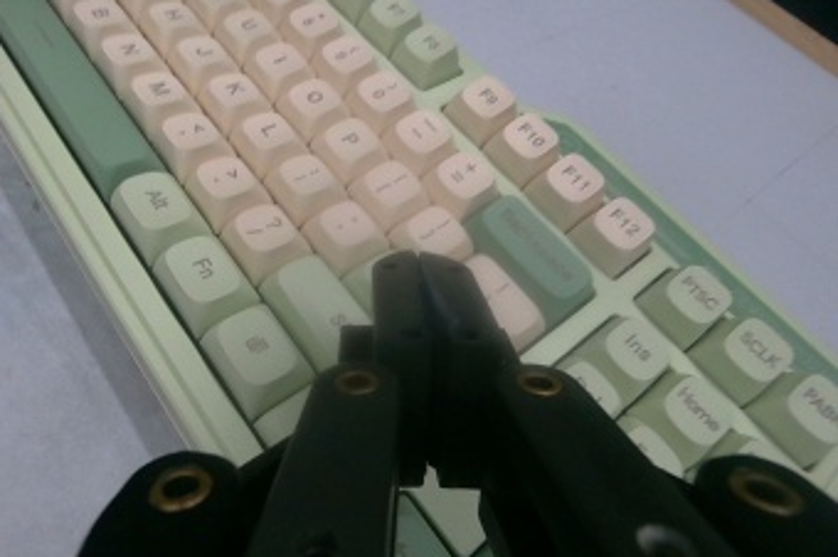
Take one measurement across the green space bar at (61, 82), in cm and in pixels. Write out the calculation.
True size ≈ 1.7 cm
Opposite edges: (39, 98), (90, 63)
Size in the image = √((90 - 39)² + (98 - 63)²) = 62 px
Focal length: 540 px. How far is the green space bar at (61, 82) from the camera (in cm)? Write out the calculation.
Depth = focal length × true size / size in the image = 540 × 1.7 / 62 = 14.8 cm
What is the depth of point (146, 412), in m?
0.134
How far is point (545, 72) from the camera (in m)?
0.250
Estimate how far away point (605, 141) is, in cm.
23.1
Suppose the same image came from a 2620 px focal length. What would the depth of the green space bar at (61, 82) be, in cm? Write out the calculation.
Depth = focal length × true size / size in the image = 2620 × 1.7 / 62 = 71.8 cm
